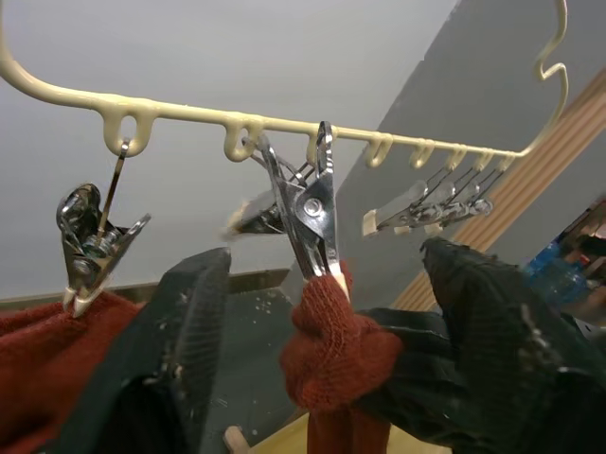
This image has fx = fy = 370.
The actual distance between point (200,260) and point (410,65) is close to 104.4 centimeters.
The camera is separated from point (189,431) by 6.4 centimeters.
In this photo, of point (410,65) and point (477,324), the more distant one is point (410,65).
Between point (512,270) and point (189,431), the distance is 7.2 centimeters.
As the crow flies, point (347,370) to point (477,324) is 3.1 centimeters.
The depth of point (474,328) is 7.7 centimeters.
